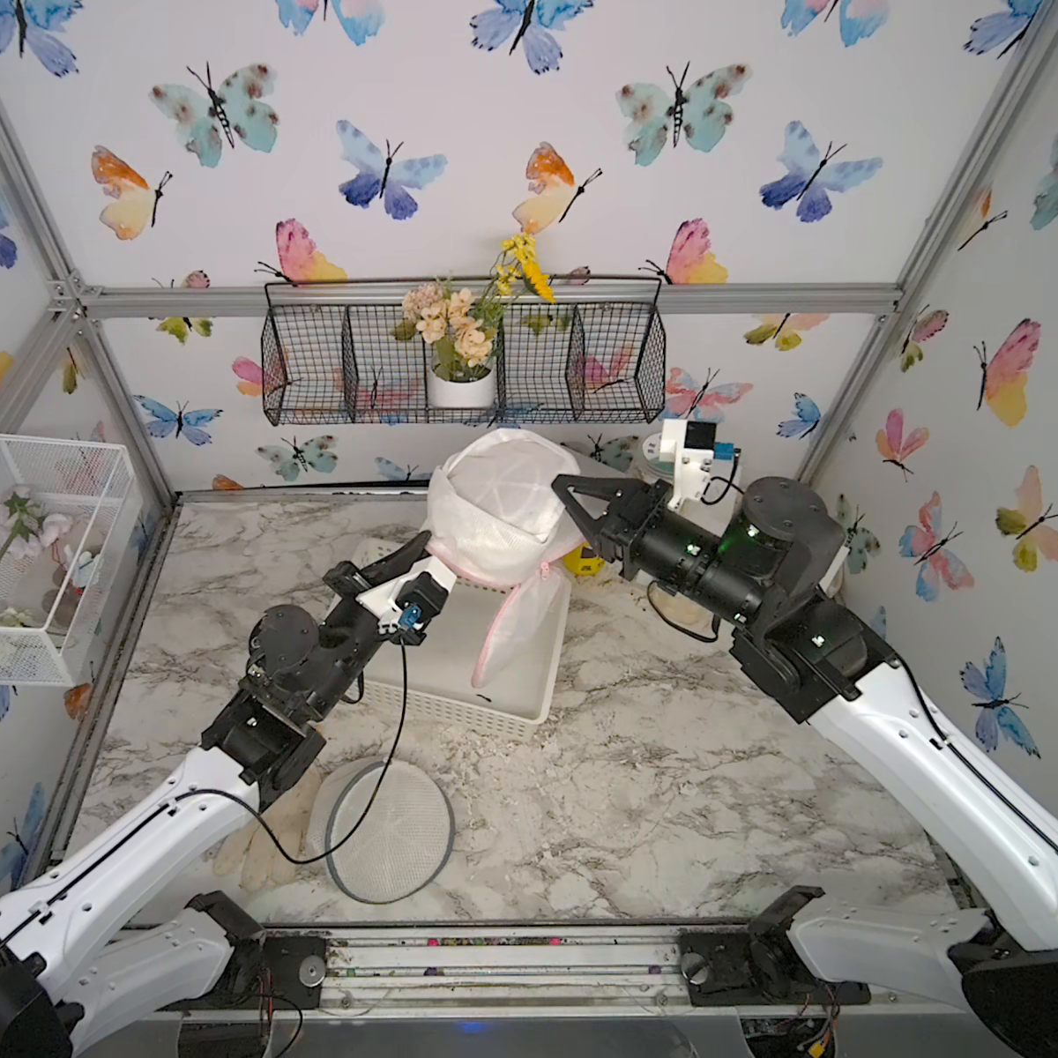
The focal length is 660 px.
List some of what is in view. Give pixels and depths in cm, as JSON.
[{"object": "white pot with flowers", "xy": [454, 327], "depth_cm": 82.5}, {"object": "pink artificial rose", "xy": [23, 529], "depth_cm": 75.7}]
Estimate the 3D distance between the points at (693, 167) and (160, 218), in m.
0.70
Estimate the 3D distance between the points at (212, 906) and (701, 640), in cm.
54.2
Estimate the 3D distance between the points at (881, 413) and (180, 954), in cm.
116.1
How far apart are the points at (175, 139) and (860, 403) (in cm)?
106.5
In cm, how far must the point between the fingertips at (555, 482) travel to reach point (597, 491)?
4.0
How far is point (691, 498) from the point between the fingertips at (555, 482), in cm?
12.0
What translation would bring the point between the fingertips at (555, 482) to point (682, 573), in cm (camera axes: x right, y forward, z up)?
9.3, -7.2, -8.2
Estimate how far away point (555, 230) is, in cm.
91.4
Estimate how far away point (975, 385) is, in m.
0.84
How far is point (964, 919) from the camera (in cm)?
50.7
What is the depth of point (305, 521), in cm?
120.1
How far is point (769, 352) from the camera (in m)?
1.05
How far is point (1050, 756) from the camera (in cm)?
75.4
